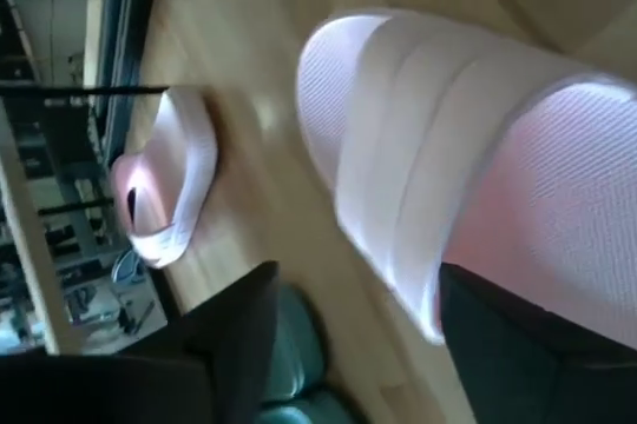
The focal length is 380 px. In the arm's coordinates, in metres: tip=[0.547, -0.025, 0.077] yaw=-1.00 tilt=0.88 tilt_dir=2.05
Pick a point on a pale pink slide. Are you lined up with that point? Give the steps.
Pale pink slide: pixel (510, 166)
Where the gripper would land, going straight down: (483, 235)
Gap right in the image ~ 0.006 m
Gap up in the image ~ 0.028 m
Image right, in the arm's axes = (cos(yaw), sin(yaw)) = (cos(-1.00), sin(-1.00)) = (0.540, -0.841)
Image up, in the arm's axes = (-sin(yaw), cos(yaw)) = (0.841, 0.540)
Move = gap right * image right + gap up * image up = 0.006 * (0.540, -0.841) + 0.028 * (0.841, 0.540) = (0.027, 0.010) m
Target = tip + move = (0.547, -0.025) + (0.027, 0.010) = (0.574, -0.015) m
Distance to move = sqrt(0.027**2 + 0.010**2) = 0.029 m
Lined up (within 0.02 m)? 0.029 >= 0.02, so no
